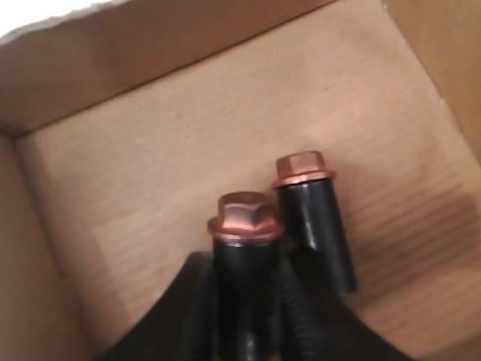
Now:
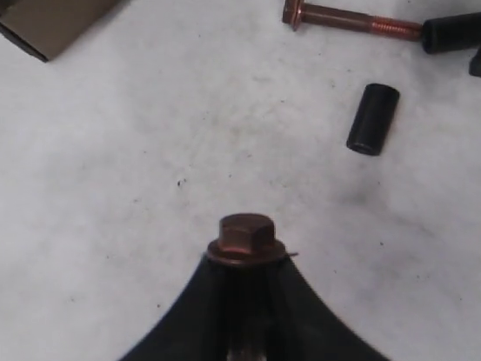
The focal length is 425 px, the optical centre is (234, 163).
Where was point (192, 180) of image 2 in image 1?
out of view
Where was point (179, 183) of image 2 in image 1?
out of view
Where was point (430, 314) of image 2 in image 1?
out of view
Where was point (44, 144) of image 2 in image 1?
out of view
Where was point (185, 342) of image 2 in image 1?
on the gripper
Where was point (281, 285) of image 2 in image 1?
on the gripper
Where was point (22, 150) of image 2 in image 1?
out of view
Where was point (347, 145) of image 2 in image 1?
out of view
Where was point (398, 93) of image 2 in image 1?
out of view
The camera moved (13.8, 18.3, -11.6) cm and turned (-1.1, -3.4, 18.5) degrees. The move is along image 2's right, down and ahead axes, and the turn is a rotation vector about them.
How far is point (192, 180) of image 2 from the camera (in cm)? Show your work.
Match in image 1: out of view, so can't triangulate
Depth by eye ≈ 23.0 cm
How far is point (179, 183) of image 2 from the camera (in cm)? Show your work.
Match in image 1: out of view, so can't triangulate
Depth by eye ≈ 23.1 cm
